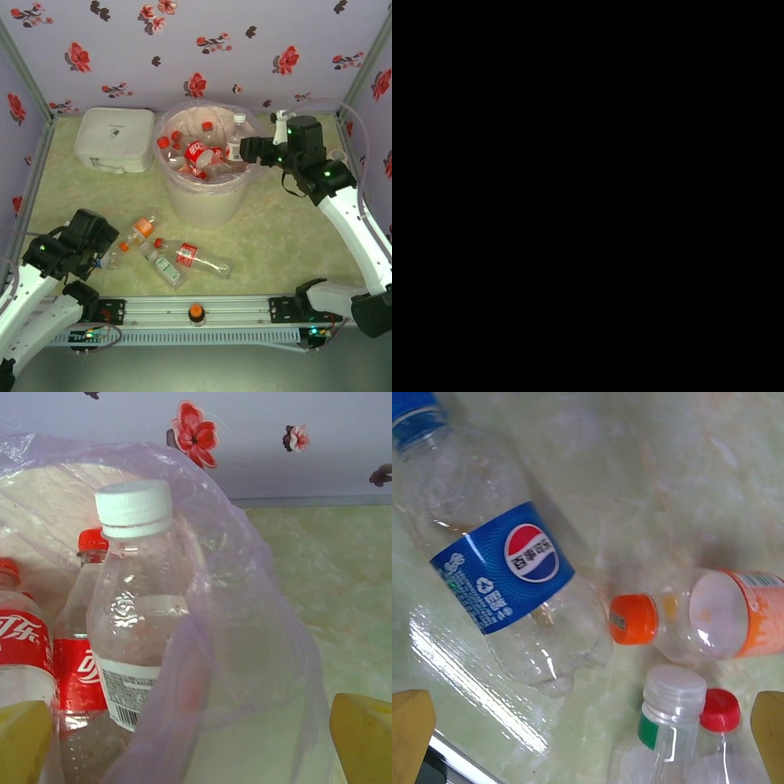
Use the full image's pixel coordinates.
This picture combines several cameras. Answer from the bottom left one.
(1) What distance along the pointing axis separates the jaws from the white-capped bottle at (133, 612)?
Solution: 2.1 in.
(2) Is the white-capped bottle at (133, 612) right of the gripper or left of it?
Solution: Left.
